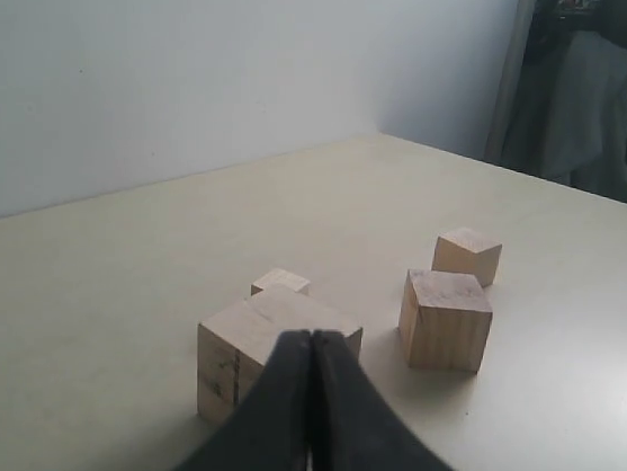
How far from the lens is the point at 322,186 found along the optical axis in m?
0.843

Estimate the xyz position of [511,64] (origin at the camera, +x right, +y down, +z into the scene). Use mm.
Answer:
(516, -445, 1447)

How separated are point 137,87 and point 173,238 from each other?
22.5cm

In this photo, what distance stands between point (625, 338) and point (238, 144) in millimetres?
599

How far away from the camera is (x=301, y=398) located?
89 mm

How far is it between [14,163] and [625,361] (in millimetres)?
678

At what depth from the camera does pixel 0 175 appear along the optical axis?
0.650 metres

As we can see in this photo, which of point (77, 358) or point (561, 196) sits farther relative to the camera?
point (561, 196)

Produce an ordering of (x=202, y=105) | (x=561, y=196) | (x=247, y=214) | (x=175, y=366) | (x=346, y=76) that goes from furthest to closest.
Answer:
(x=346, y=76) > (x=561, y=196) > (x=202, y=105) > (x=247, y=214) > (x=175, y=366)

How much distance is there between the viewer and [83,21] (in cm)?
65.4

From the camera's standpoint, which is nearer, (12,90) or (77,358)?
(77,358)

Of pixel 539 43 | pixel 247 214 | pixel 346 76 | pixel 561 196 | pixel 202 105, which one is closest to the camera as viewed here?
pixel 247 214

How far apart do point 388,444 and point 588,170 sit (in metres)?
2.008

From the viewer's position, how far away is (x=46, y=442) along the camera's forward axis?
1.230ft

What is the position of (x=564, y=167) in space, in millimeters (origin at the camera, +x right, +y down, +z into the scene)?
(813, -221, 1808)

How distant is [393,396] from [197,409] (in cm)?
15.0

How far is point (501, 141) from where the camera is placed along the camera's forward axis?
1546mm

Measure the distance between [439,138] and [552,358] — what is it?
36.06 inches

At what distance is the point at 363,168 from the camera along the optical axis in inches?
36.72

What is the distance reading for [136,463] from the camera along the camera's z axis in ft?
1.197

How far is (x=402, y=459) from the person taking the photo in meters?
0.072

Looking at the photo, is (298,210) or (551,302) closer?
(551,302)

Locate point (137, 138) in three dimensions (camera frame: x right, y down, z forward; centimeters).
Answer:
(-24.1, -13.4, 75.9)
